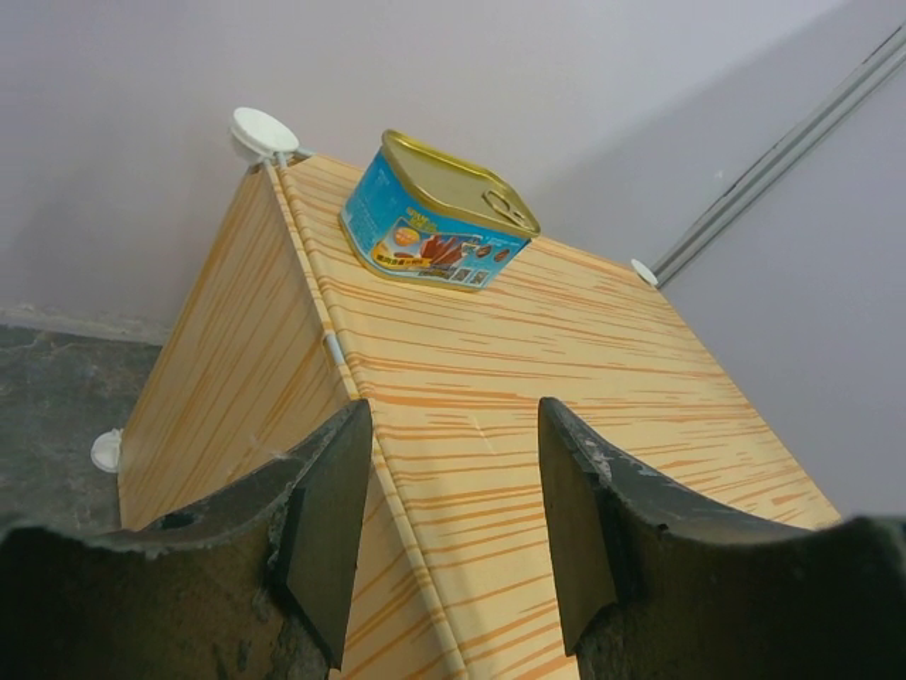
(1) Please check if the half-hidden rectangular tin's width goes beyond 42 mm. Reply YES or NO.
Solution: YES
(2) Estimate depth: the half-hidden rectangular tin. Tell me briefly.
Solution: I'd estimate 252 mm.
